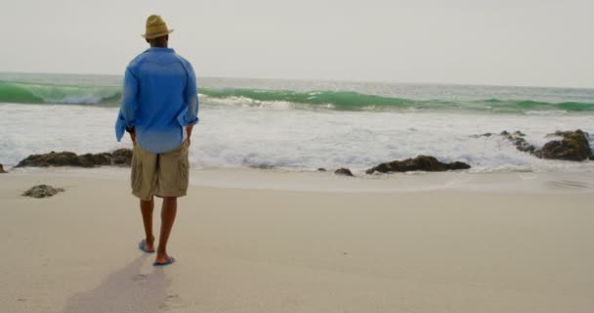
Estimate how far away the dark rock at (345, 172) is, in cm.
631.8
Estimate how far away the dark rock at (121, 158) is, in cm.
655.1
